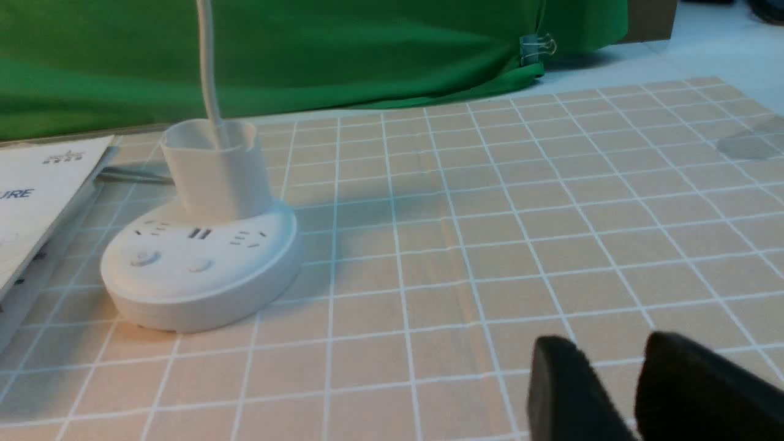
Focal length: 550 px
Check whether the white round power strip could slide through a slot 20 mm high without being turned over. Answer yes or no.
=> No.
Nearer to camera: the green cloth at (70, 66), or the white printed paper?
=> The white printed paper.
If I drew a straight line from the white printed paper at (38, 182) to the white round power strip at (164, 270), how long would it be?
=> ~166 mm.
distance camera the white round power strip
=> ~347 mm.
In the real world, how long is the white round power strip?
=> ~125 mm.
